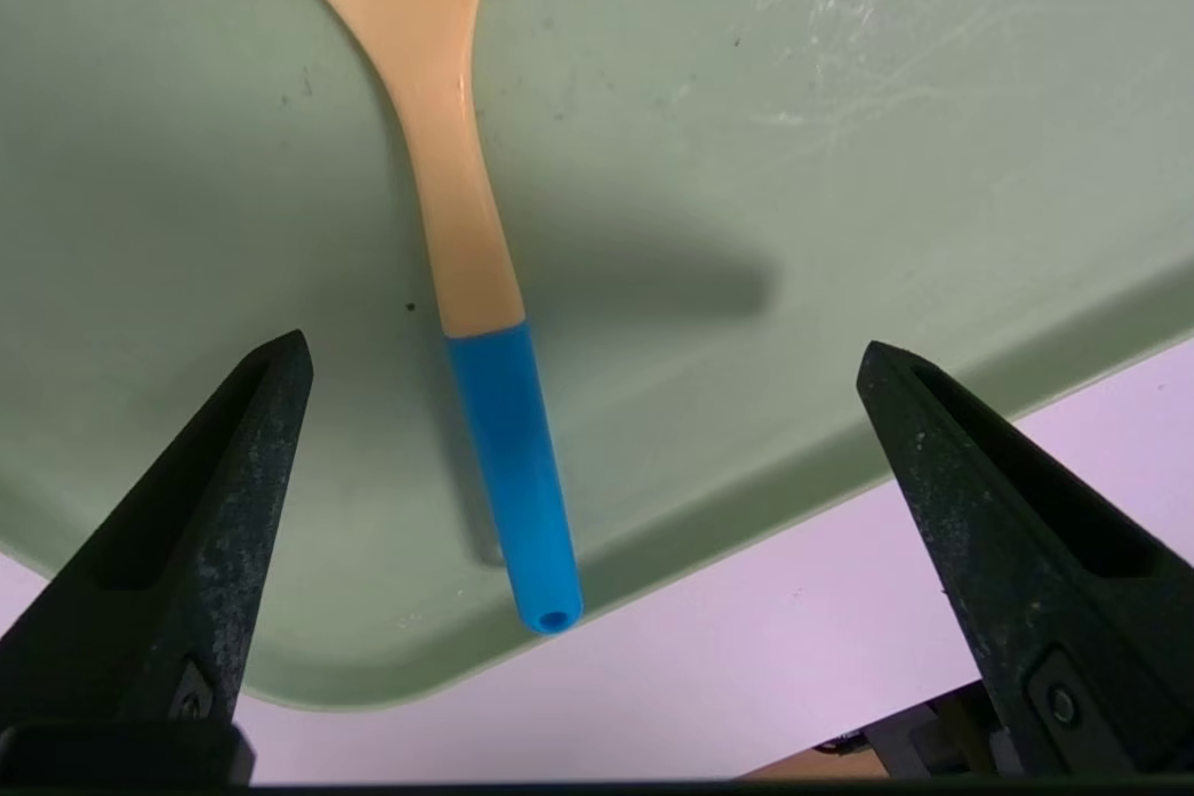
Quick check: width of the blue handle located at (x=493, y=358)? [millimeters] Tell me briefly.
13mm wide.
Guess how far the blue handle located at (x=493, y=358) is from the lens. [millimeters] Tell me briefly.
Looks like 121mm.
